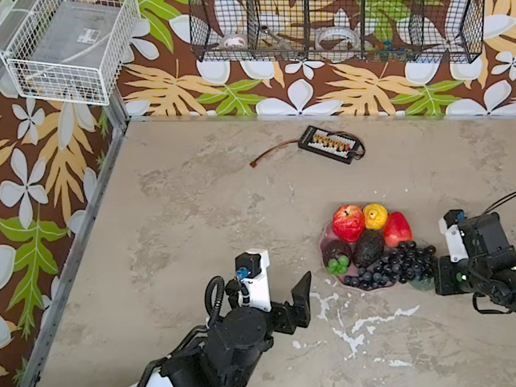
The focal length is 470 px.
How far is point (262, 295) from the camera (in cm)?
70.2
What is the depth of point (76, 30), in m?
0.879
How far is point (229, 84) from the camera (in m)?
1.182
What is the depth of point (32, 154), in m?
0.896
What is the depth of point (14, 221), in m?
0.831
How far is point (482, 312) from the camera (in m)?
0.777
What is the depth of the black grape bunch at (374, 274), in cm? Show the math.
True span ≈ 9.9 cm
Opposite edges: (348, 274), (399, 274)
Span in pixels = 399 - 348 = 51 px
Depth = focal length · true span / span in pixels = 470 · 9.9 / 51 = 91.2 cm
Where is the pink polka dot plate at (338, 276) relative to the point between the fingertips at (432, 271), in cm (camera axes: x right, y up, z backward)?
-18.3, -1.0, -0.1
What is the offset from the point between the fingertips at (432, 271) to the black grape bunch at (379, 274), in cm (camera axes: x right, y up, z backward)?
-10.6, -0.2, 2.1
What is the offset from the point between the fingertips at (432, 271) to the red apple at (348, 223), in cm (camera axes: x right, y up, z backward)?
-16.3, 9.2, -1.9
